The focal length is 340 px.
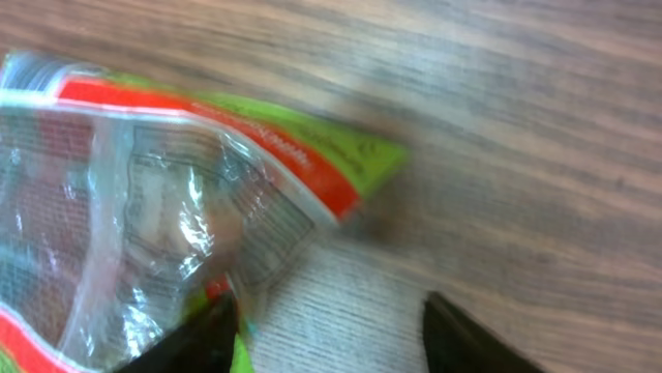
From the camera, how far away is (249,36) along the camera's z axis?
11.8 centimetres

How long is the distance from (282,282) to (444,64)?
0.098 m

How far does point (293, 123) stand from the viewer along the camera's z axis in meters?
0.121

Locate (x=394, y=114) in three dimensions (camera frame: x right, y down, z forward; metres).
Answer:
(0.023, -0.024, 0.115)

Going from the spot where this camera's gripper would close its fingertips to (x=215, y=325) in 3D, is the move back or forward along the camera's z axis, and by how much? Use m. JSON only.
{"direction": "back", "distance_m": 0.018}

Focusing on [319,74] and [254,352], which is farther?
[254,352]

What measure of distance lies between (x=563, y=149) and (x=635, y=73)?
0.030 m

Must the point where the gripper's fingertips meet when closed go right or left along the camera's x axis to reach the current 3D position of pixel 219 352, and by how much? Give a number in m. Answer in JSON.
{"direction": "left", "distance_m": 0.026}

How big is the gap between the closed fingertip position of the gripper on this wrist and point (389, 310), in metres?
0.041

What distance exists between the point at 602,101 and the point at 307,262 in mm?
113

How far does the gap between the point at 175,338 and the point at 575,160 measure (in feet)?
0.413

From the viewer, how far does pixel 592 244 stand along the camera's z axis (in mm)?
113

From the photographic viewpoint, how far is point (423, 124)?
11.4 cm

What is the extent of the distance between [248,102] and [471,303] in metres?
0.109

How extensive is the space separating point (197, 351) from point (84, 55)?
0.123 meters

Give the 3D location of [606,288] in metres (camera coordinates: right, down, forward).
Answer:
(0.096, 0.036, 0.114)

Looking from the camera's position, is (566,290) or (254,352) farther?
(254,352)

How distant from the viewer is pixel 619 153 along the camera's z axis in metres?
0.107

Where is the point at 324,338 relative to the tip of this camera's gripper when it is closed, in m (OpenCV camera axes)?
(-0.001, 0.026, 0.038)

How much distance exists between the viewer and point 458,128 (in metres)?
0.113

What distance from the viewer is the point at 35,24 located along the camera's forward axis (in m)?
0.129

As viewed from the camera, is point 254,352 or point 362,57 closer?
point 362,57

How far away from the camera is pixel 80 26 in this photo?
0.414ft

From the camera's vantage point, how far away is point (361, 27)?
0.369 ft

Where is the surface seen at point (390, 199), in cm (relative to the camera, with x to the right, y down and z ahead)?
(2.2, 0.5, 12.0)
